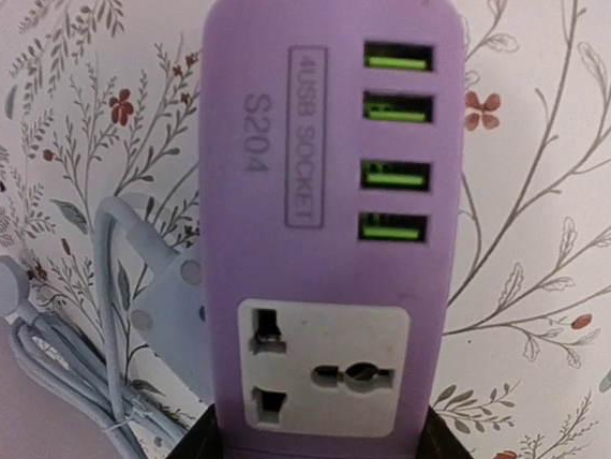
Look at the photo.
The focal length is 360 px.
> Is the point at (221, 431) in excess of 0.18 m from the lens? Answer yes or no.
no
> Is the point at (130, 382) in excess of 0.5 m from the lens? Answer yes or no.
no
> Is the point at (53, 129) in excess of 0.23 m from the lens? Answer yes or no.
no
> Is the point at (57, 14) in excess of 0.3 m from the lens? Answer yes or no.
no
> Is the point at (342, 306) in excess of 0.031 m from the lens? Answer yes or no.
yes
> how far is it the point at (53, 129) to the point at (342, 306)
0.164 m
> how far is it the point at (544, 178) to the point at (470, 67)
0.038 m
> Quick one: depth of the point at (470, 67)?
0.086 m
